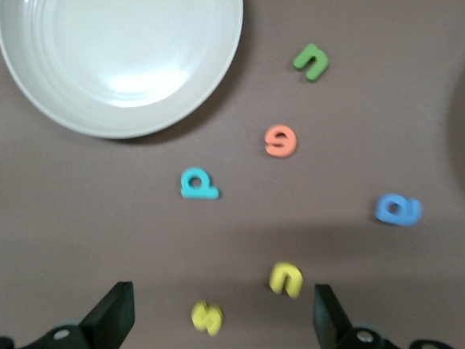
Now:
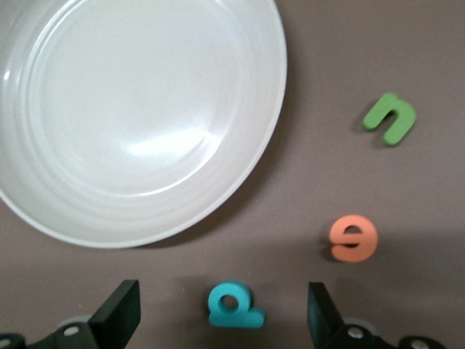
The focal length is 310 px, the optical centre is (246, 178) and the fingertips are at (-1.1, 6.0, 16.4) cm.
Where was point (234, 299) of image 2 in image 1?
[199, 180]
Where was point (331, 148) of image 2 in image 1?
[271, 80]
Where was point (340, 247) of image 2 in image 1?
[271, 146]
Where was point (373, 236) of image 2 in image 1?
[294, 140]
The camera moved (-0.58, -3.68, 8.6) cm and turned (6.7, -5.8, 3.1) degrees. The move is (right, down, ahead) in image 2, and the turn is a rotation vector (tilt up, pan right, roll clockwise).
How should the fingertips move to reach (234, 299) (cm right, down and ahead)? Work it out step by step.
In image 1: (199, 180)
Lens distortion: small
With the camera's turn undone = (199, 180) rotated by (-6.7, 5.8, -3.1) degrees = (232, 218)
Parallax in y = 218 - 299 = -81 px
Pixels from centre = 218 - 178 = 40 px
Depth = (focal length * move down - pixels from centre * move ahead) / parallax = (310 * (-3.68) - 40 * 8.6) / (-81) = (-1140.8 - 344) / (-81) = -1484.8 / (-81) = 18.3 cm
Right of the camera = (x - centre x) * depth / focal length = (234 - 246) * 18.3 / 310 = -0.7 cm
Down from the camera = (y - centre y) * depth / focal length = (299 - 178) * 18.3 / 310 = 7.1 cm
Offset = (right, down, depth) - fingertips = (-0.7, 7.1, 18.3) - (-1.1, 6.0, 16.4) = (0.4, 1.1, 1.9) cm
Would the fingertips close on that exact spot? no
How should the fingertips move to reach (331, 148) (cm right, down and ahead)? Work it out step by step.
In image 1: (271, 80)
Lens distortion: small
With the camera's turn undone = (271, 80) rotated by (-6.7, 5.8, -3.1) degrees = (297, 116)
Parallax in x = 297 - 331 = -34 px
Pixels from centre = 297 - 246 = 51 px
Depth = (focal length * move right - pixels from centre * move ahead) / parallax = (310 * (-0.58) - 51 * 8.6) / (-34) = (-179.8 - 438.6) / (-34) = -618.4 / (-34) = 18.2 cm
Right of the camera = (x - centre x) * depth / focal length = (331 - 246) * 18.2 / 310 = 5.0 cm
Down from the camera = (y - centre y) * depth / focal length = (148 - 178) * 18.2 / 310 = -1.8 cm
Offset = (right, down, depth) - fingertips = (5.0, -1.8, 18.2) - (-1.1, 6.0, 16.4) = (6.1, -7.8, 1.8) cm
Would the fingertips close on that exact spot? no
